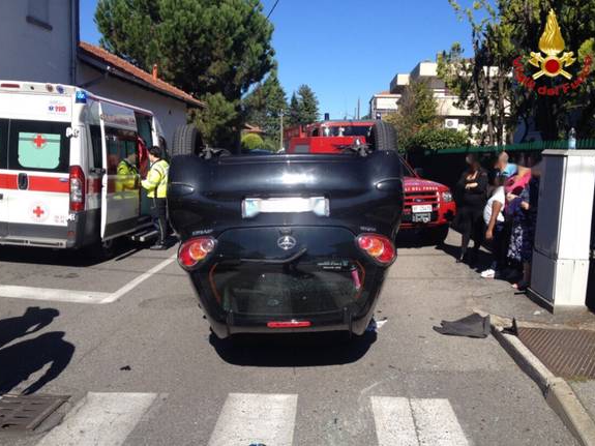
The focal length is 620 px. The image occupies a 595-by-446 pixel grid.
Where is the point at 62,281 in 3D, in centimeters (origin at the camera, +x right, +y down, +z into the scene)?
(-318, 80, 848)

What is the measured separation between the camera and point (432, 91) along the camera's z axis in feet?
120

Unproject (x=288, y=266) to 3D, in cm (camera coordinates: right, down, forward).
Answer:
(-7, 32, 457)

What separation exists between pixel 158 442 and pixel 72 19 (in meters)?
15.2

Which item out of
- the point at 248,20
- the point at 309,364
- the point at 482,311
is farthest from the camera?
the point at 248,20

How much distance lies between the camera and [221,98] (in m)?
29.2

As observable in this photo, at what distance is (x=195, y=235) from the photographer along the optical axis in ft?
15.5

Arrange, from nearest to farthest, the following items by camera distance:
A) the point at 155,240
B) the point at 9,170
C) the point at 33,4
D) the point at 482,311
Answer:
the point at 482,311
the point at 9,170
the point at 155,240
the point at 33,4

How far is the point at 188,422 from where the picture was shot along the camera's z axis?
13.8ft

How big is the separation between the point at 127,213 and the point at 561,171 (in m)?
6.86

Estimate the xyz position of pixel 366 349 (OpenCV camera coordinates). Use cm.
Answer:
(64, 117, 578)

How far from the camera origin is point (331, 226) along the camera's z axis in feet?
15.3

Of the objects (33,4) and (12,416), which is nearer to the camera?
(12,416)

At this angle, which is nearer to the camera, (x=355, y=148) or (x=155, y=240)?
(x=355, y=148)

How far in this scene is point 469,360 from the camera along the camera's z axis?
5.51m

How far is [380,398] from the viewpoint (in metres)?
4.61

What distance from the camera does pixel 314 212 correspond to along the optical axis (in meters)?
4.68

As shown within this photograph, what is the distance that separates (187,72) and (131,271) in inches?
810

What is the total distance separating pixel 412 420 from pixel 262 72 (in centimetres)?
2822

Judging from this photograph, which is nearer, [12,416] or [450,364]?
[12,416]

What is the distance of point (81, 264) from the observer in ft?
32.1

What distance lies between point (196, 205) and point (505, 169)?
20.1 ft

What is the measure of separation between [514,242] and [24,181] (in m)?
6.86
